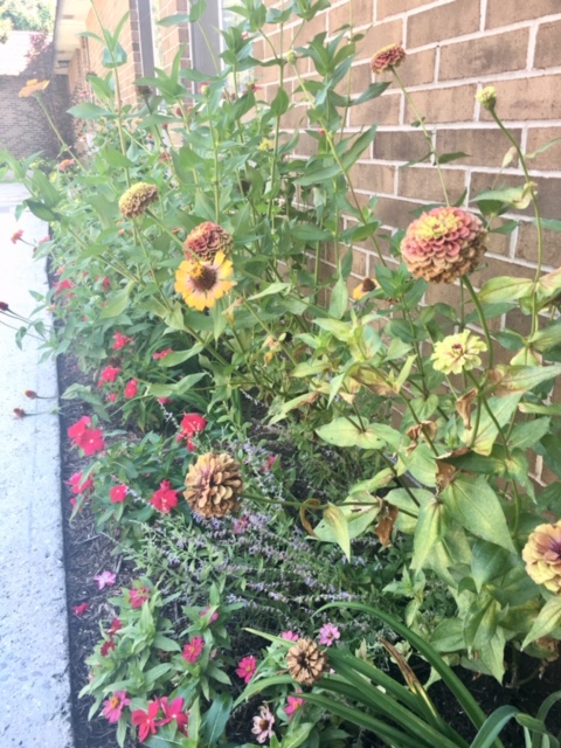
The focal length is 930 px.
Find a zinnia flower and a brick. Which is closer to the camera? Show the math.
Zinnia flower: pixel (443, 244), depth ~ 87.5 cm
Brick: pixel (485, 55), depth ~ 133.9 cm
Comparison: 87.5 < 133.9
Closer to the camera: zinnia flower
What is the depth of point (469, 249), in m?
0.874
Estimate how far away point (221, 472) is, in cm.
104.6
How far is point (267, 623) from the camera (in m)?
1.432
